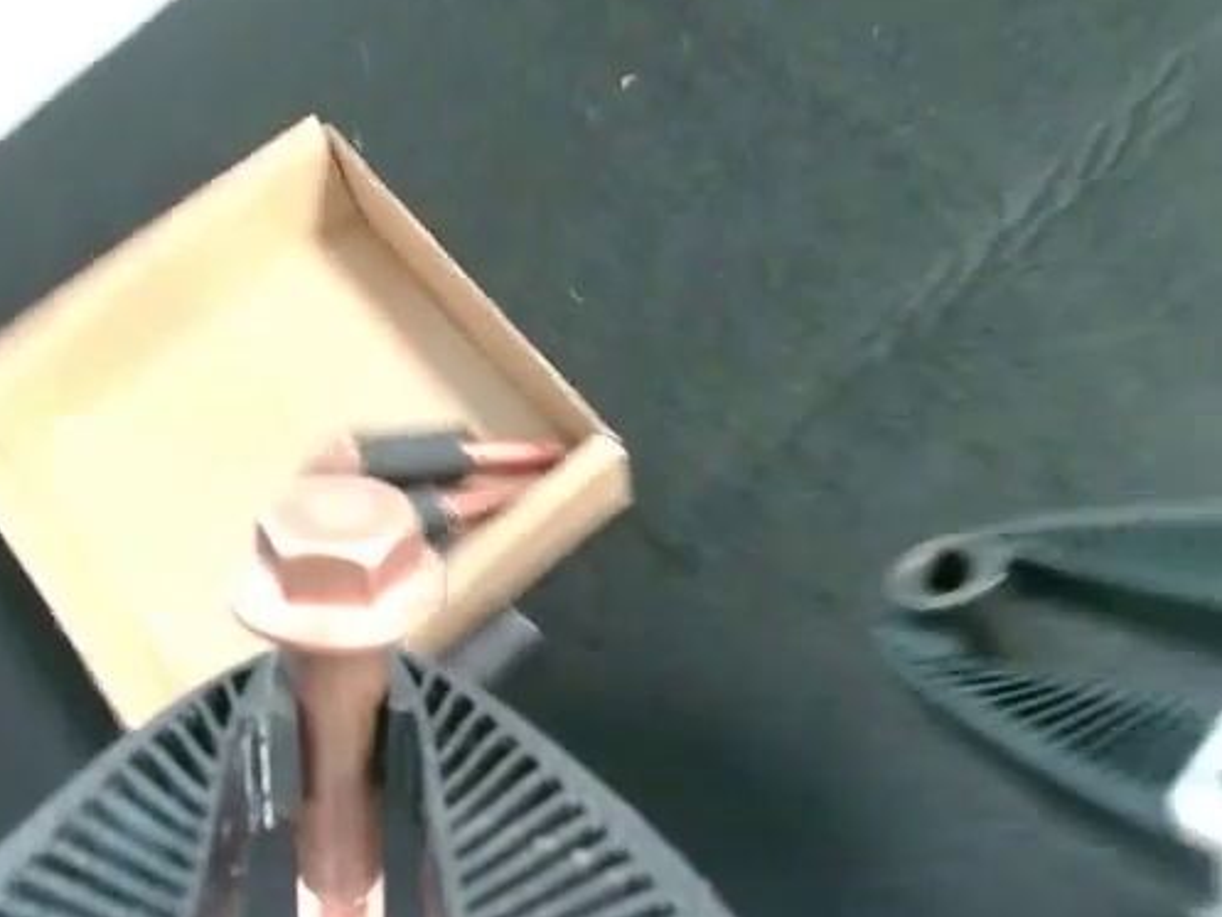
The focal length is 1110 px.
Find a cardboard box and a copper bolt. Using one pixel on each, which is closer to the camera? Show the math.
Cardboard box: at (129, 424), depth ~ 40.7 cm
Copper bolt: at (345, 571), depth ~ 11.5 cm
Depths: 11.5 < 40.7
Closer to the camera: copper bolt
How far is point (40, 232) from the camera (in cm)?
46.5
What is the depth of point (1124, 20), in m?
0.364
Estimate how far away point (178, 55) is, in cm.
48.7
